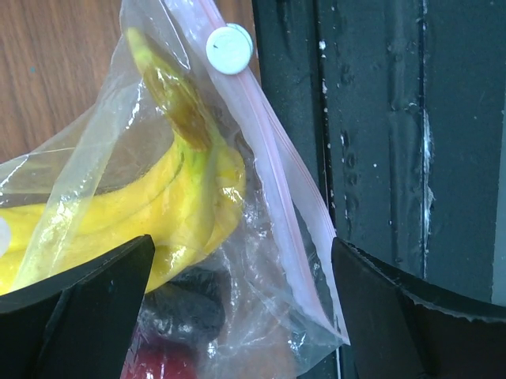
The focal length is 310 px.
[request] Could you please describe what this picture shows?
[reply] A clear zip-top plastic bag holding yellow bananas and some dark and red items lies across a brown wood-grain surface and a dark surface, with black gripper fingers at the lower edges of the view.
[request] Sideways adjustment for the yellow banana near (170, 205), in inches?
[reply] 1.4 inches to the left
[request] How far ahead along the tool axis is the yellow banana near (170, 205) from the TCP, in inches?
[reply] 0.8 inches
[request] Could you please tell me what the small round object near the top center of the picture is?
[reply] It is the pale, round slider on the plastic bag's zip closure.
